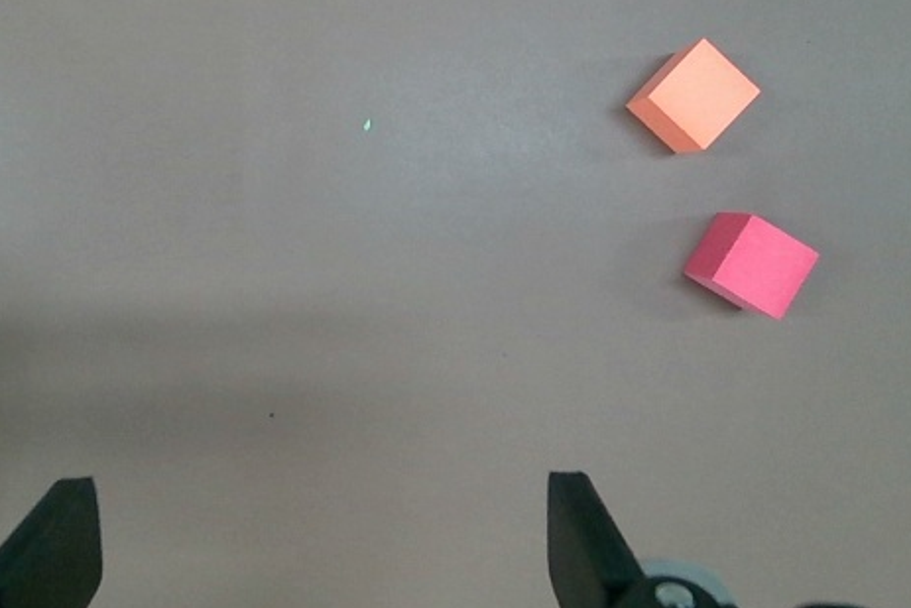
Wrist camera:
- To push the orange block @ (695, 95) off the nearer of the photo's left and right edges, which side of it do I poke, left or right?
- left
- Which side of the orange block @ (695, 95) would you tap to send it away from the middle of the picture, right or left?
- left
